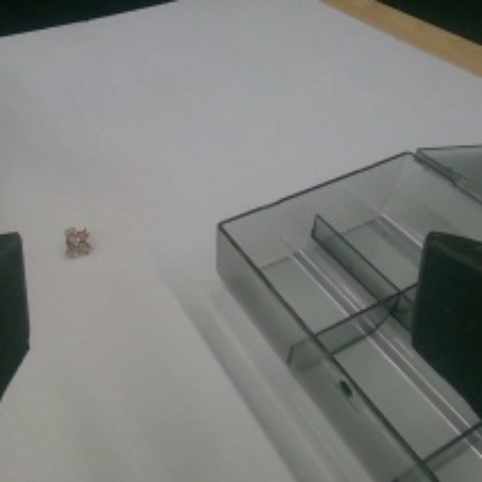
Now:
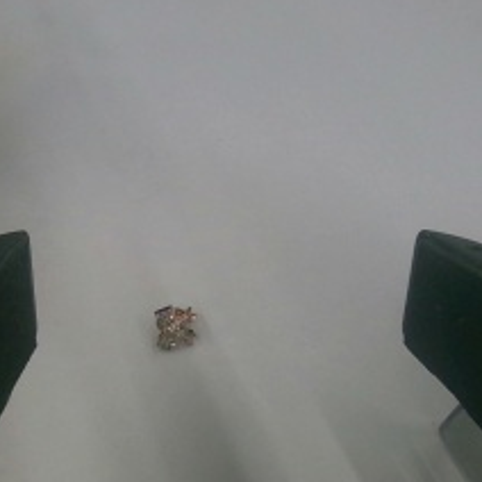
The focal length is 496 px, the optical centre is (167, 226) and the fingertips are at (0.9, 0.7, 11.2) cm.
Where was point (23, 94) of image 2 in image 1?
out of view
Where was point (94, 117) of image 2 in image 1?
[24, 136]
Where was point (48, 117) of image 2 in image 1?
out of view
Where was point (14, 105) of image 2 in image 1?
out of view
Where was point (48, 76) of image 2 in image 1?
out of view
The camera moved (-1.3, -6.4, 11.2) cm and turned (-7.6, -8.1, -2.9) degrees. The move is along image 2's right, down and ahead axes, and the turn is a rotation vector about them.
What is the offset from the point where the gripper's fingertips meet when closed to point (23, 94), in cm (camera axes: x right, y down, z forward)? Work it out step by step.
Same point in image 1: out of view, so can't triangulate
Estimated depth ≈ 27.4 cm
Right of the camera = (x - centre x) · depth / focal length = (23 - 167) · 27.4 / 496 = -8.0 cm
Down from the camera = (y - centre y) · depth / focal length = (94 - 226) · 27.4 / 496 = -7.3 cm
Offset = (right, down, depth) - fingertips = (-8.0, -7.3, 27.4) - (0.9, 0.7, 11.2) = (-8.9, -8.0, 16.2) cm
Would the fingertips close on that exact spot? no
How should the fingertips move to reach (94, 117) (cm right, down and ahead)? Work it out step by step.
Same point in image 1: (24, 136)
Lens distortion: small
With the camera's turn undone = (24, 136) rotated by (7.6, 8.1, 2.9) degrees = (100, 64)
Disparity in y = 64 - 117 = -53 px
Pixels from centre = 64 - 226 = -162 px
Depth = (focal length · move down - pixels from centre · move ahead) / disparity = (496 · (-6.4) - (-162) · 11.2) / (-53) = (-3174.4 - (-1814.4)) / (-53) = -1360 / (-53) = 25.7 cm
Right of the camera = (x - centre x) · depth / focal length = (94 - 167) · 25.7 / 496 = -3.8 cm
Down from the camera = (y - centre y) · depth / focal length = (117 - 226) · 25.7 / 496 = -5.6 cm
Offset = (right, down, depth) - fingertips = (-3.8, -5.6, 25.7) - (0.9, 0.7, 11.2) = (-4.7, -6.3, 14.5) cm
Would the fingertips close on that exact spot? no
